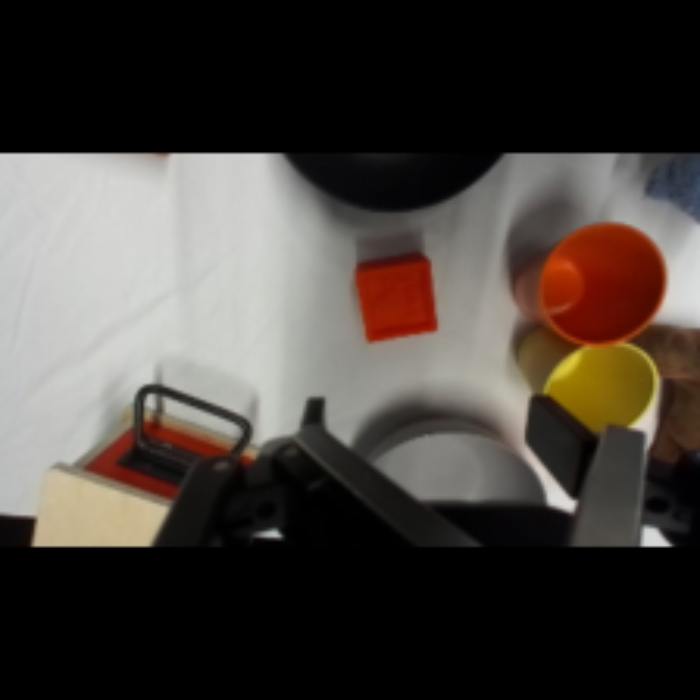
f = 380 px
<question>Which do you think is wider in real life, the orange cup at (607, 282) or the red cube at (398, 295)?</question>
<answer>the orange cup</answer>
<question>What camera-frame translation would place the red cube at (398, 295) exactly where the orange cup at (607, 282) is (left/right, up/down, forward/back)? A rough figure will do.</question>
<answer>164 mm right, 11 mm up and 7 mm forward</answer>
<question>To reach the yellow cup at (617, 385), does the red cube at (398, 295) need to go left or right, judging by the image?</question>
<answer>right</answer>
<question>Locate the orange cup at (607, 282) first; is the black bowl at (367, 179) on its left or right side in the image?</question>
<answer>left</answer>
<question>Picture-wise, does getting the red cube at (398, 295) to the black bowl at (367, 179) require moving it down or up?</question>
<answer>up</answer>
